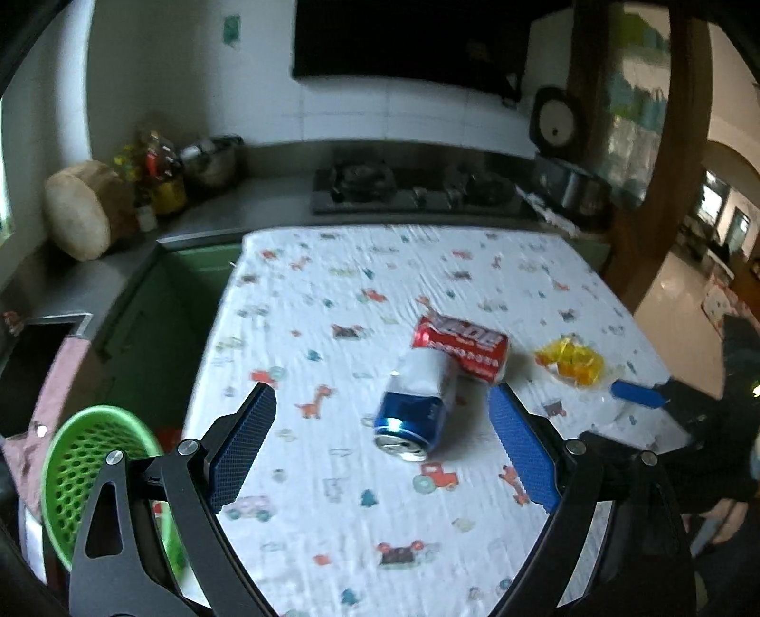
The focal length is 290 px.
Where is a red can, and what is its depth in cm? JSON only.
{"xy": [459, 349], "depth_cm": 31.5}
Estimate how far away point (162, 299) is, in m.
0.637
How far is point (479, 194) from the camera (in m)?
0.916
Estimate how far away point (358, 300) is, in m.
0.456
